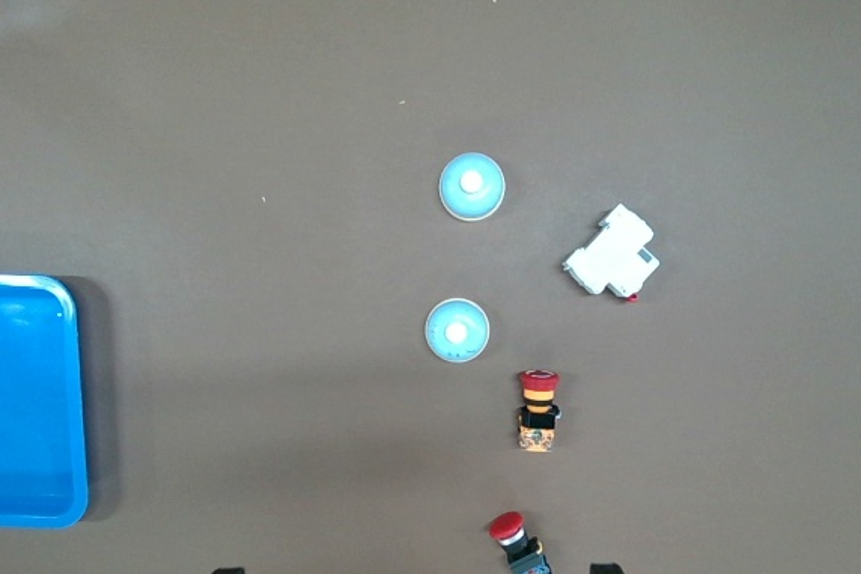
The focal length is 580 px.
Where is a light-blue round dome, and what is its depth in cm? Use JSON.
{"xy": [471, 180], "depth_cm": 53.9}
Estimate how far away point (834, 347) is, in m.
0.57
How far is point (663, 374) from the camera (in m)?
0.58
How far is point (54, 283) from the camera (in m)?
0.57
